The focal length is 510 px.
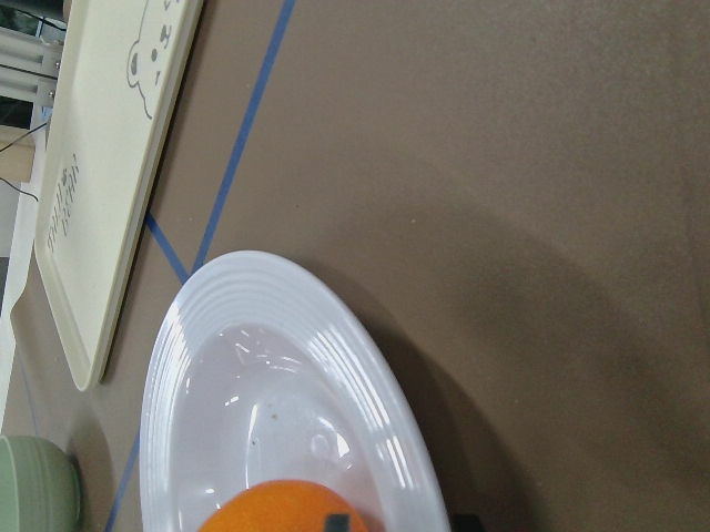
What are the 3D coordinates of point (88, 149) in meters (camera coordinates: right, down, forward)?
(-0.253, -0.109, 0.484)

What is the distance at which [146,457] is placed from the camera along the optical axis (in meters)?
0.277

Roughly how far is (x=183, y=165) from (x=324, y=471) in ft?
0.720

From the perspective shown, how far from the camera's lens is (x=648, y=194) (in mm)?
133

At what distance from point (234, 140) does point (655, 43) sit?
0.213 meters

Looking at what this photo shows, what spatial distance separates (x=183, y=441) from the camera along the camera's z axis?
0.260 meters

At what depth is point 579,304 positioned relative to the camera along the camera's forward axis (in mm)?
145

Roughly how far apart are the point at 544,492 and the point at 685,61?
124 mm

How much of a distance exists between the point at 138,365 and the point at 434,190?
29.5 centimetres

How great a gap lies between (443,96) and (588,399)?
0.110m

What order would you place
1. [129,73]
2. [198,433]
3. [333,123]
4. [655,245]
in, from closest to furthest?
[655,245], [333,123], [198,433], [129,73]

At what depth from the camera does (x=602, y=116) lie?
0.464 feet

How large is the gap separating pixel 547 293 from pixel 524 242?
0.017 m

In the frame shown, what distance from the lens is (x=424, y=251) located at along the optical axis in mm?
186

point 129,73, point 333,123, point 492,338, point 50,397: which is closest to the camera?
point 492,338

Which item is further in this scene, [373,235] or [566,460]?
[373,235]

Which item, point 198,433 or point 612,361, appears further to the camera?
point 198,433

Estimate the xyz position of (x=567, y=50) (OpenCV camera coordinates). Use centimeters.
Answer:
(6.2, -6.3, 14.9)

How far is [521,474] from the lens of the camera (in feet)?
0.513

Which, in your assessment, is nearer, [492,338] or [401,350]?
[492,338]

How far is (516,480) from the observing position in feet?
0.518

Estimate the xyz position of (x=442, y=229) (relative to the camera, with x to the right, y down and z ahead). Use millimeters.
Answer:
(31, -12, 181)

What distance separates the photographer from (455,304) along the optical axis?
0.577 ft
